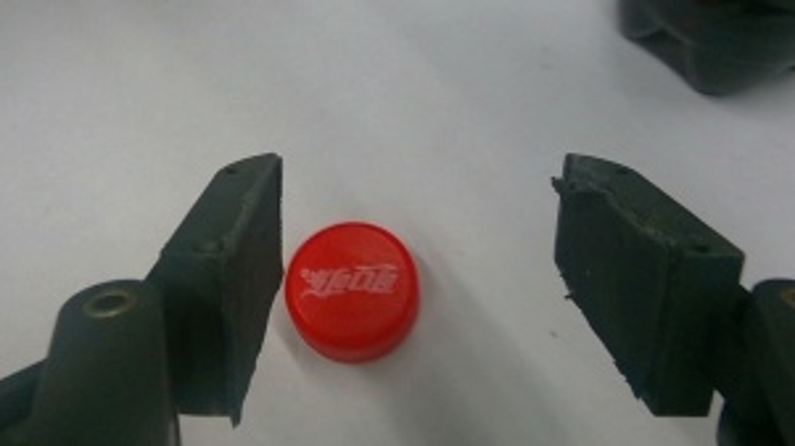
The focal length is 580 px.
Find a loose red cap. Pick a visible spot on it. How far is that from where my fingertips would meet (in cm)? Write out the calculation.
Where the fingertips would meet: at (414, 196), depth: about 11.2 cm
Loose red cap: at (355, 291), depth: about 12.2 cm
Forward = object depth - fingertip depth = 12.2 - 11.2 = 1.0 cm
Right of the fingertips: about -1.2 cm
Down from the fingertips: about 2.1 cm
Distance = sqrt(forward^2 + right^2 + down^2) = sqrt(1.0^2 + (-1.2)^2 + 2.1^2) = 2.6 cm
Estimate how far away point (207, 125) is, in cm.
16.2
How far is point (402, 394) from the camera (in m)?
0.123
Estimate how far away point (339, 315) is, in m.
0.120
